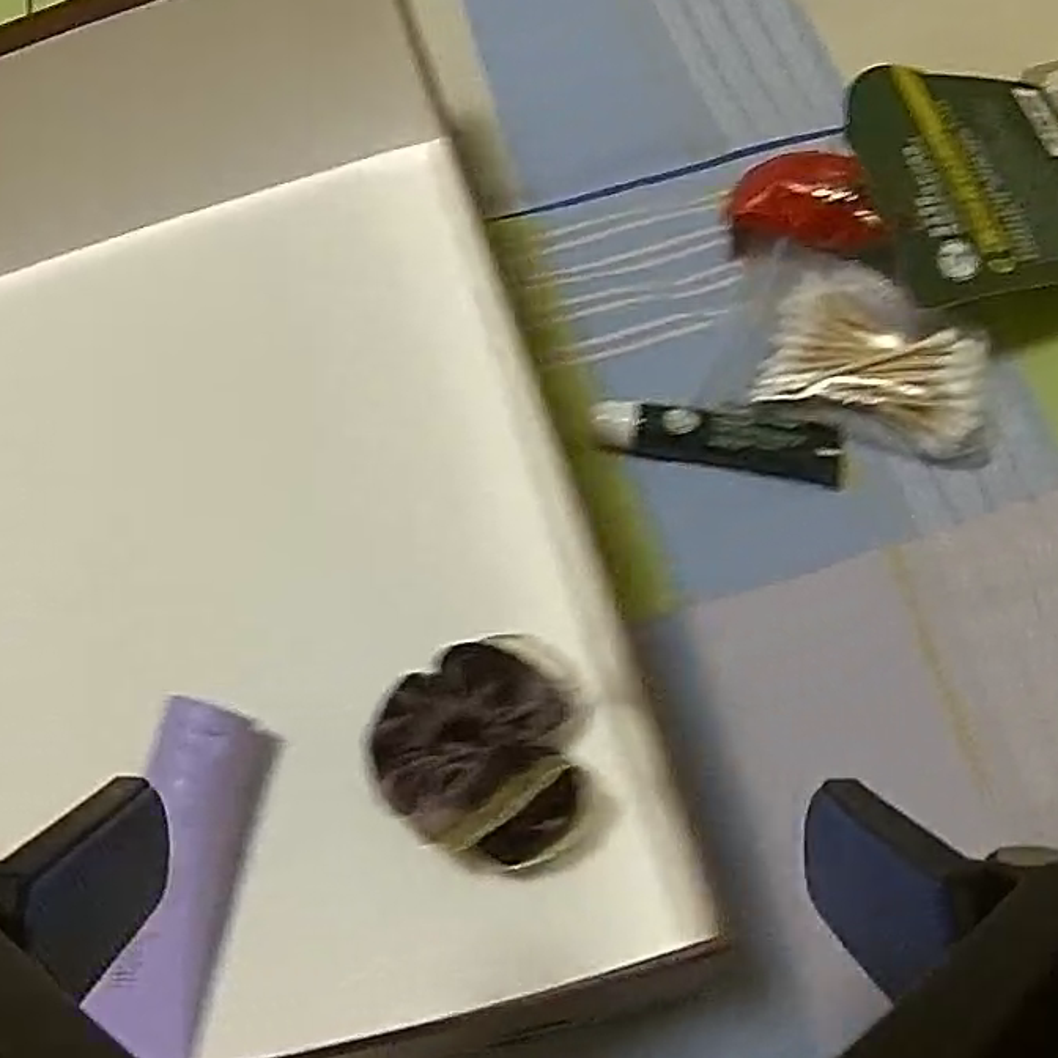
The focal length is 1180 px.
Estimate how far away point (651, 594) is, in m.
0.36
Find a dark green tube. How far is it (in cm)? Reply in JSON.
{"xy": [726, 438], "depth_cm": 36.9}
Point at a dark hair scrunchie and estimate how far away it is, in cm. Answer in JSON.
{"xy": [493, 765], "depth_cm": 29.7}
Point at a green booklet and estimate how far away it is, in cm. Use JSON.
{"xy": [987, 181], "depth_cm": 35.9}
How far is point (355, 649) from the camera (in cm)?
35.8
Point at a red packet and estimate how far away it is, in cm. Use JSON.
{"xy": [806, 205], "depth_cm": 38.7}
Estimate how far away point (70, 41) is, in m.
0.36
